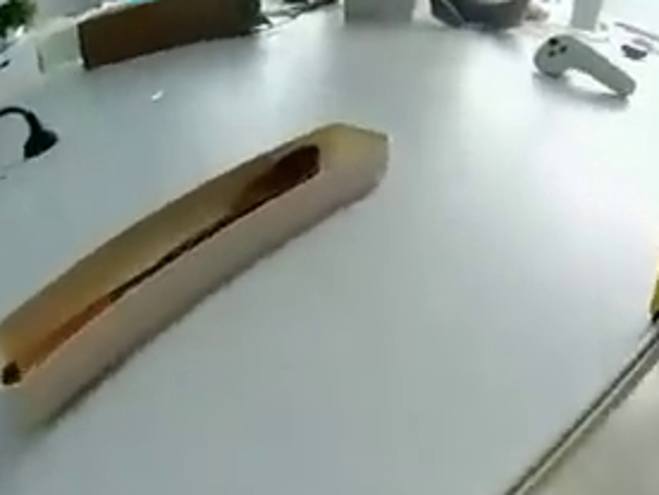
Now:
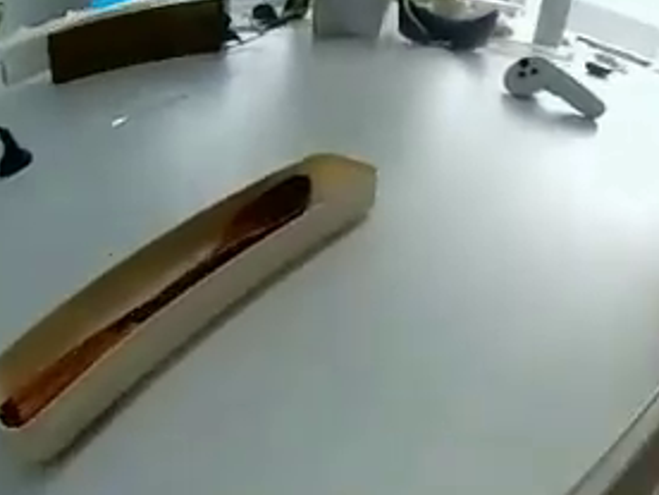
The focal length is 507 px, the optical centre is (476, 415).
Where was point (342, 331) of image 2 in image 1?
[345, 294]
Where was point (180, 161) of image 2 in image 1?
[206, 138]
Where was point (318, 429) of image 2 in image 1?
[310, 390]
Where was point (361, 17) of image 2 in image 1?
[393, 1]
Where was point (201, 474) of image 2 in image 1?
[190, 433]
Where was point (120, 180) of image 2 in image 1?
[142, 157]
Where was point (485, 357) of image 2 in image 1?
[492, 322]
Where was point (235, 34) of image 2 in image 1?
[265, 19]
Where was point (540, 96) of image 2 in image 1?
[570, 74]
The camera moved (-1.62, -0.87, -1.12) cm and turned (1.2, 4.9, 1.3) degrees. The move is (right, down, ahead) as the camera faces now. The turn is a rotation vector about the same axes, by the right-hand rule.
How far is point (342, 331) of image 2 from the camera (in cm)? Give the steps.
Match in image 1: (345, 294)
Lens distortion: small
Corrected for the turn = (345, 294) rotated by (-1.2, -4.9, -1.3) degrees = (296, 306)
Parallax in x = 296 − 342 = -46 px
Pixels from centre = 296 − 476 = -180 px
Depth = (focal length × move right − pixels from centre × move ahead) ÷ parallax = (507 × (-1.62) − (-180) × (-1.12)) ÷ (-46) = (-821.34 − 201.6) ÷ (-46) = -1022.94 ÷ (-46) = 22.2 cm
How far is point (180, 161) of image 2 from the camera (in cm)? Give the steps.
Match in image 1: (206, 138)
Lens distortion: too large to triangulate
Depth ≈ 29.6 cm
